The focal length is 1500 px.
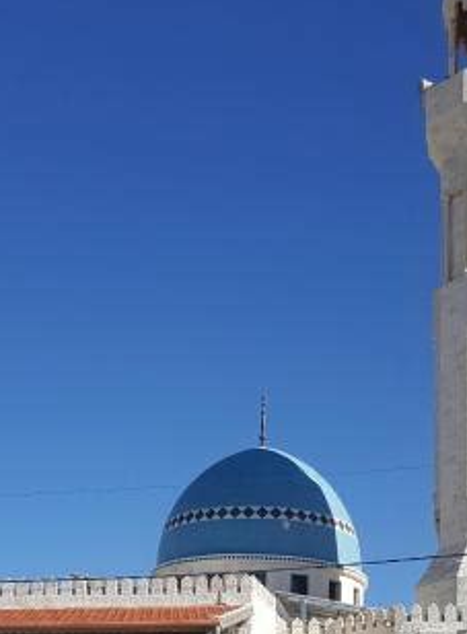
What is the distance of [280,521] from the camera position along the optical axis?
45414mm

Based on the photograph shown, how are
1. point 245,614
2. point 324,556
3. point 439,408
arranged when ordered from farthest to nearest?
point 324,556 > point 439,408 > point 245,614

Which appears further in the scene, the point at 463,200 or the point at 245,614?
the point at 463,200

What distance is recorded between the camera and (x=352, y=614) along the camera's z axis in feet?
133

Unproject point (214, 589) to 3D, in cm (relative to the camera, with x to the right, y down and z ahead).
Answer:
(-42, 614, 3353)

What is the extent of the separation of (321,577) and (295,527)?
171cm

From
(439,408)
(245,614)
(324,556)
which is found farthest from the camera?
(324,556)

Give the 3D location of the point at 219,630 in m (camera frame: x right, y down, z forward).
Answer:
(-0.29, 6.38, 30.21)

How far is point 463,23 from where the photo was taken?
42844 millimetres

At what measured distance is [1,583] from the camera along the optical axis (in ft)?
115

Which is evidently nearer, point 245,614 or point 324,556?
point 245,614

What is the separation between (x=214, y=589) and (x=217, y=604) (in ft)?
2.20

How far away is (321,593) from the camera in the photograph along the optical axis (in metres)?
45.3

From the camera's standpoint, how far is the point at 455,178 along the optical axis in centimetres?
4020

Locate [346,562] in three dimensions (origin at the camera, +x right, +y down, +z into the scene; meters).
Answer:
(3.56, 7.74, 46.78)

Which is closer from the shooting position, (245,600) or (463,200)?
(245,600)

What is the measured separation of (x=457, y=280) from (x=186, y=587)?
1110 centimetres

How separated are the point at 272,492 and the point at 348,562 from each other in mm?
3510

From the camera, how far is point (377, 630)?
34.3 meters

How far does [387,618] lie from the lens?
34.1 metres

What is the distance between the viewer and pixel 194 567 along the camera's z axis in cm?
4507

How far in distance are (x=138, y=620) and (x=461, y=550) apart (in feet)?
31.4

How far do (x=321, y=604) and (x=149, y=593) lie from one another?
891 centimetres
